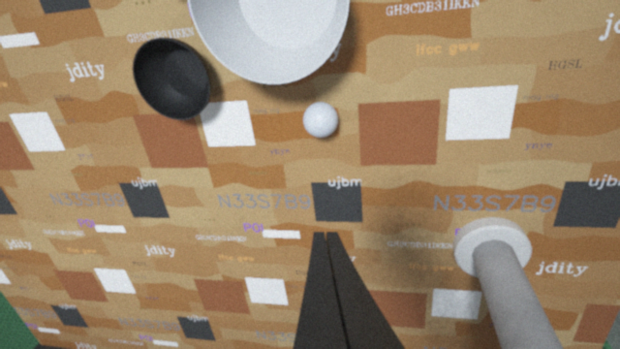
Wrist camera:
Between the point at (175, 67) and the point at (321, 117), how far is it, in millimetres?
190 millimeters.
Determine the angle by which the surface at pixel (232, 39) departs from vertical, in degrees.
14°.
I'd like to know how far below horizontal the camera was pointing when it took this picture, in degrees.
58°.
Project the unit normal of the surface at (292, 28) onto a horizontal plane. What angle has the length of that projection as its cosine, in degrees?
90°.
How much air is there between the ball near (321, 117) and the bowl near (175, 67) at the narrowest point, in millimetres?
108 millimeters.
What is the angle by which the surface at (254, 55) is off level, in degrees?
76°.
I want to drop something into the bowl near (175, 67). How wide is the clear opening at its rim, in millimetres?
89 millimeters.
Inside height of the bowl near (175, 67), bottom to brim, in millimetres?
34 millimeters.
